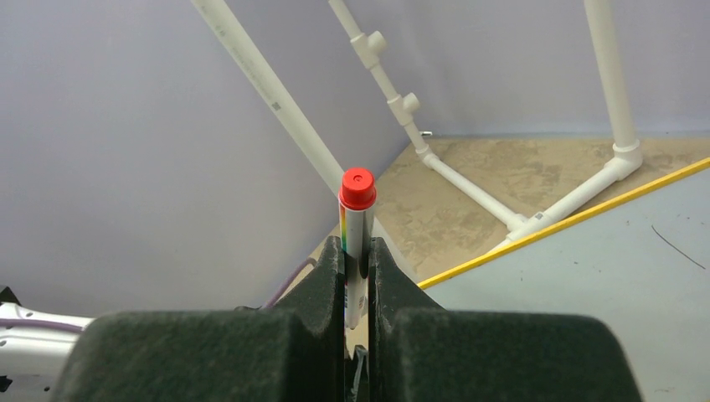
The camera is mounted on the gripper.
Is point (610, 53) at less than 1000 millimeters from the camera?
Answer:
Yes.
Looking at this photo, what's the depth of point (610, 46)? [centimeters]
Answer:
I'd estimate 45.0 centimeters.
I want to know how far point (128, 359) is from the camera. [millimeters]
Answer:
31 millimeters.
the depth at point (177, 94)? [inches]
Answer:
26.7 inches, roughly.
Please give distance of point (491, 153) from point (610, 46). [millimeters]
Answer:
It comes to 340 millimeters.
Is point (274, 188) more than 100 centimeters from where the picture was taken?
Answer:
No.
